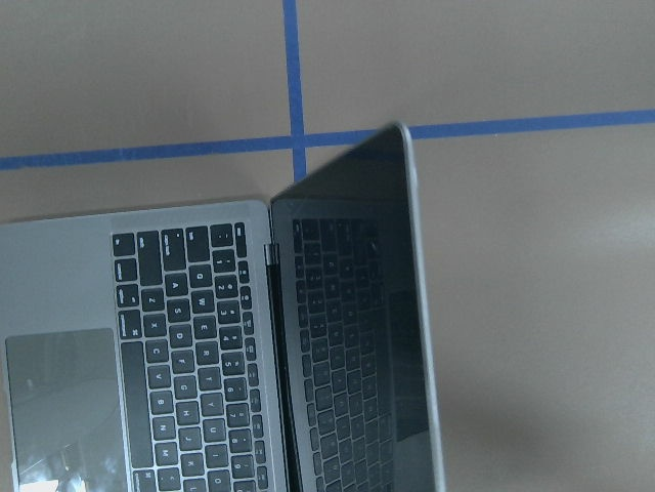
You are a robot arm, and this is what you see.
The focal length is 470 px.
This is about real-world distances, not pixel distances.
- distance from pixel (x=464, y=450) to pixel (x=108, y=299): 29.2 cm
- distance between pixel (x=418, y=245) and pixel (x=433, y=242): 20.0 cm
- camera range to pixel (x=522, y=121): 35.7 cm
